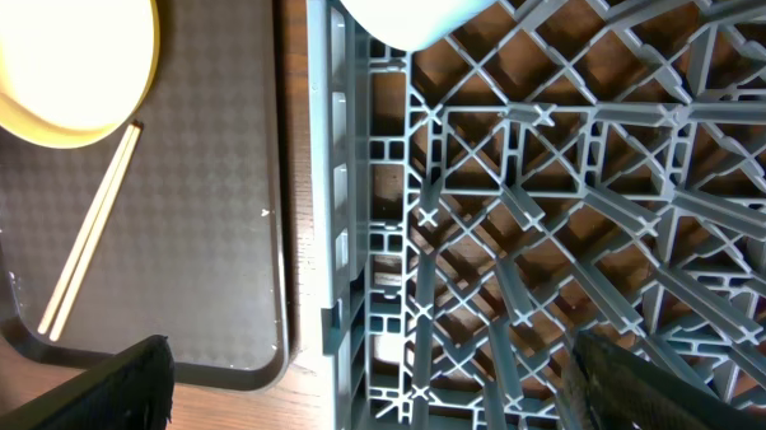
What translation of the gripper, in its own frame, lands the fingertips on the yellow plate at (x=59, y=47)?
[A] right by 23.9 centimetres, up by 6.0 centimetres, forward by 27.2 centimetres
[B] left by 23.9 centimetres, down by 6.0 centimetres, forward by 27.2 centimetres
[C] left by 23.9 centimetres, up by 6.0 centimetres, forward by 27.2 centimetres
[D] right by 23.9 centimetres, down by 6.0 centimetres, forward by 27.2 centimetres
[C]
Must the jaws be moved left so they line up with the black tray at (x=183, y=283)?
[A] Yes
[B] No
[A]
